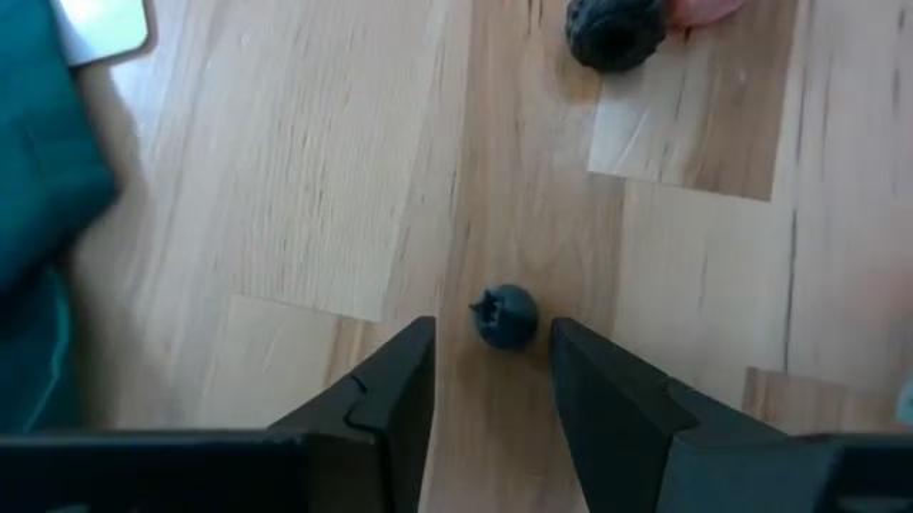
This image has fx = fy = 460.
[request] whats the distance to the small dark berry from the gripper fingers
I need it in inches. Return JSON.
[reply] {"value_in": 0.3}
